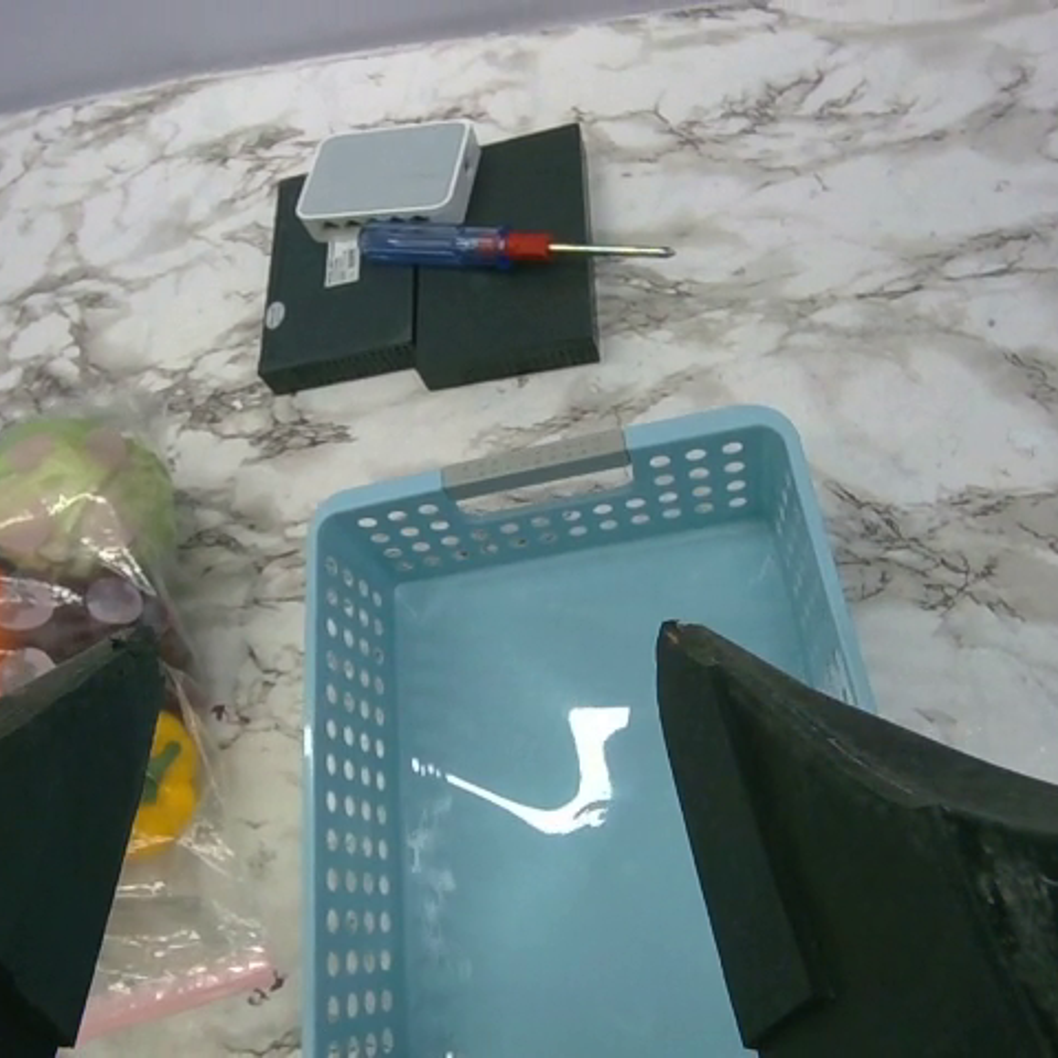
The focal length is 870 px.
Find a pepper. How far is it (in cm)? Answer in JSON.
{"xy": [170, 772], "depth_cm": 41.4}
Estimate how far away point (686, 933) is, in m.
0.35
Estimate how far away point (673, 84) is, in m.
0.54
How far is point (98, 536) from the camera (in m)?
0.41
